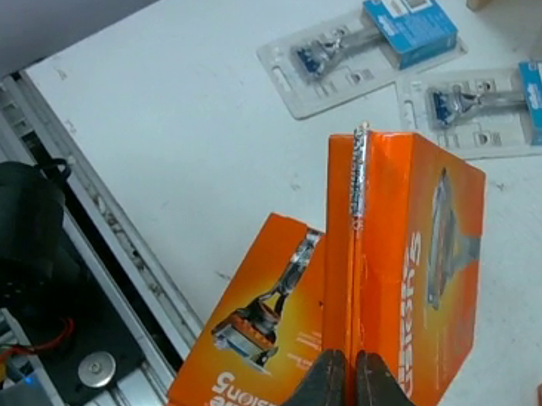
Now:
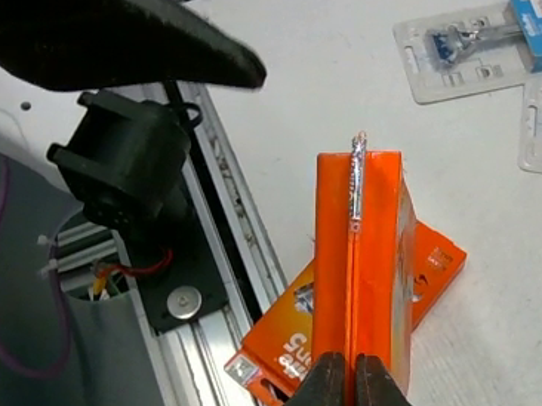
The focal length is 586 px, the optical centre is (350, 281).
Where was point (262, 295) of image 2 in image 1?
[180, 343]
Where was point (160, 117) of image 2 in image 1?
[29, 176]
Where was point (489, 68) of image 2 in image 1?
[359, 73]
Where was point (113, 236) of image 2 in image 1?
[4, 320]
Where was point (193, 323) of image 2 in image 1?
[111, 389]
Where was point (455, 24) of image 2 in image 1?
[317, 37]
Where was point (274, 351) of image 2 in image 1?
[203, 397]
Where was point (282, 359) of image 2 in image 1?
[212, 403]
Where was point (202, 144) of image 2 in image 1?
[83, 202]
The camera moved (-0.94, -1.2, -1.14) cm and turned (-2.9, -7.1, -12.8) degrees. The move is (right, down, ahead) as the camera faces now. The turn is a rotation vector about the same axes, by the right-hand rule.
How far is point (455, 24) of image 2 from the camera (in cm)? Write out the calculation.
Same point in image 1: (317, 37)
Lens distortion: small
Without the rotation = (317, 37) rotated by (2.9, 7.1, 12.8) degrees = (449, 7)
Disparity in y = 7 - 24 = -17 px
Pixels from centre = 7 - 281 = -274 px
Depth = (focal length · move down - pixels from centre · move ahead) / disparity = (586 · (-1.2) - (-274) · (-1.14)) / (-17) = (-703.2 - 312.36) / (-17) = -1015.56 / (-17) = 59.7 cm
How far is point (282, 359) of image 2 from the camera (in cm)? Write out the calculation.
Same point in image 1: (212, 403)
Lens distortion: small
Without the rotation = (212, 403) rotated by (2.9, 7.1, 12.8) degrees = (268, 346)
Disparity in x = 268 - 282 = -14 px
Pixels from centre = 268 - 350 = -82 px
Depth = (focal length · move right - pixels from centre · move ahead) / disparity = (586 · (-0.94) - (-82) · (-1.14)) / (-14) = (-550.84 - 93.48) / (-14) = -644.32 / (-14) = 46.0 cm
